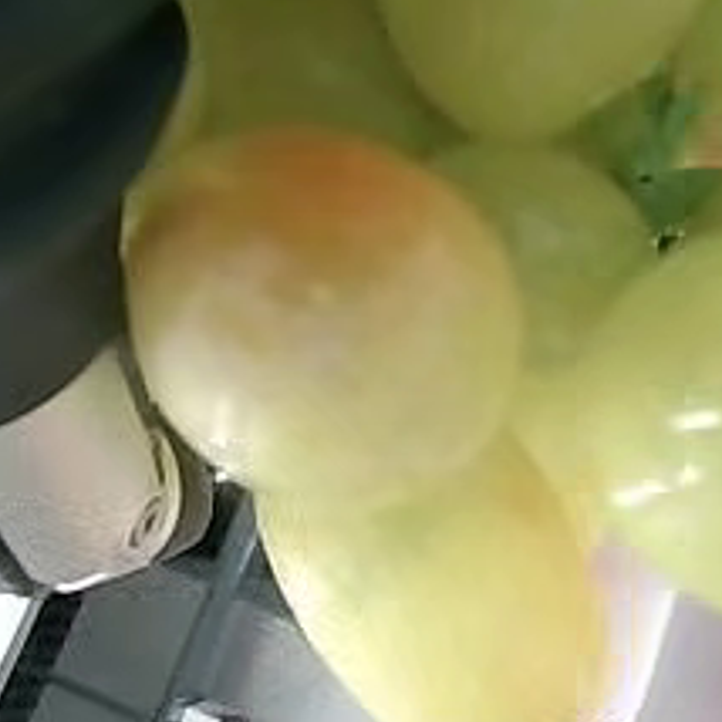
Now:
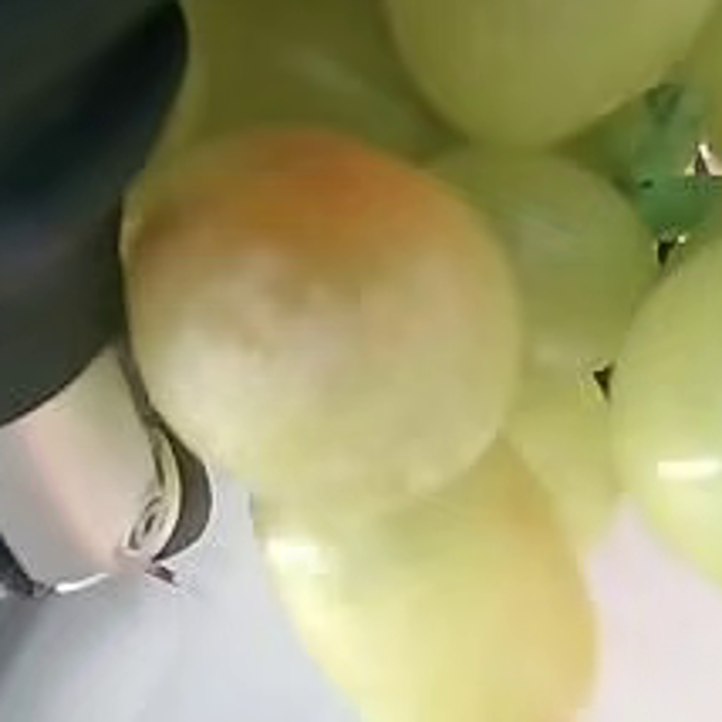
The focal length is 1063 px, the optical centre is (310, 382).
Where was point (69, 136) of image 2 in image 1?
on the gripper
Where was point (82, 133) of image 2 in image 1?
on the gripper
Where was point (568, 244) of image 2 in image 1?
moved
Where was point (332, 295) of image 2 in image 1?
moved
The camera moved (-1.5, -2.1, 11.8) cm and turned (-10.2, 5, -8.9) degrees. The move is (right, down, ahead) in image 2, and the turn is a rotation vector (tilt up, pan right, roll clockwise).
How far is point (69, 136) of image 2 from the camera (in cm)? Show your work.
Same point in image 1: it moves with the camera, so can't triangulate
Estimated depth ≈ 6.2 cm
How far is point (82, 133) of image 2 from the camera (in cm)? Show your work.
Same point in image 1: it moves with the camera, so can't triangulate
Estimated depth ≈ 6.2 cm
